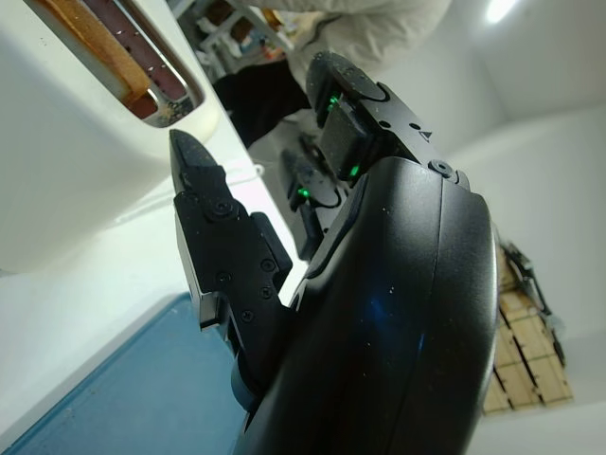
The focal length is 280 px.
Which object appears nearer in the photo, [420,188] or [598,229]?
[420,188]

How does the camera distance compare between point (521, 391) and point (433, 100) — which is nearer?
point (521, 391)

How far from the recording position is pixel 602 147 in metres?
2.133

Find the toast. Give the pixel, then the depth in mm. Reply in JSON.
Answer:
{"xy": [90, 43], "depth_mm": 125}

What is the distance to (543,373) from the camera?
212.1 cm

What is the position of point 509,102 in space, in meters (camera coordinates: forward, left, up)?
(2.661, -2.057, 1.133)

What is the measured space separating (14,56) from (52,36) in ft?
0.056

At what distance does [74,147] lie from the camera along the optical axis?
0.404 feet

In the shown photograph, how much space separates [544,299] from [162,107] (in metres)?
3.214

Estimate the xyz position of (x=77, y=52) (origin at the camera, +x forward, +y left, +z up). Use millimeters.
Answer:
(119, 92, 72)

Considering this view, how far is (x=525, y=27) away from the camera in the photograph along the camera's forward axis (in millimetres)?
2248

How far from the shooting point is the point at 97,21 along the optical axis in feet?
0.432

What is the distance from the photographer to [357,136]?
90mm

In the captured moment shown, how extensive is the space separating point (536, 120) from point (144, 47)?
3.177 m

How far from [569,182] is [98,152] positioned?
3175mm

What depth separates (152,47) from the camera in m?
0.178

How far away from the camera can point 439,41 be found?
8.867ft

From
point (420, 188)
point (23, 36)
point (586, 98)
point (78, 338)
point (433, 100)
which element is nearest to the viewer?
point (420, 188)
